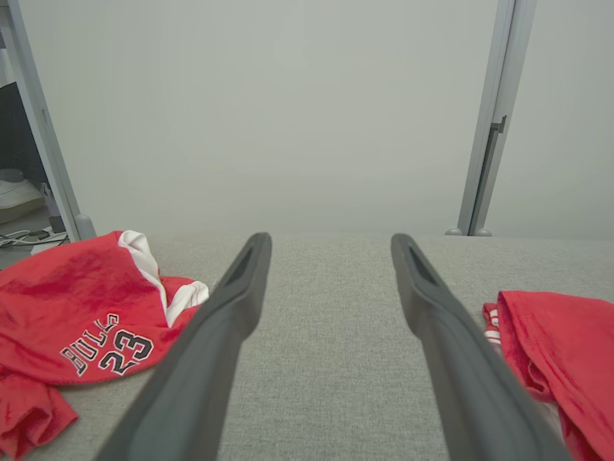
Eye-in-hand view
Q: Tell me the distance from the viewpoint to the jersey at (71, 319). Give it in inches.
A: around 11.1 inches
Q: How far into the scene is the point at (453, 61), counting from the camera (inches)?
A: around 22.3 inches
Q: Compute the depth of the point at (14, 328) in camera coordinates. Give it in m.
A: around 0.253 meters
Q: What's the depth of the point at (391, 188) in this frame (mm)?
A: around 702 millimeters
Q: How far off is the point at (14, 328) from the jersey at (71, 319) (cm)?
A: around 3.8 centimeters
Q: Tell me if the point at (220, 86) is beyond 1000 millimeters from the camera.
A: no
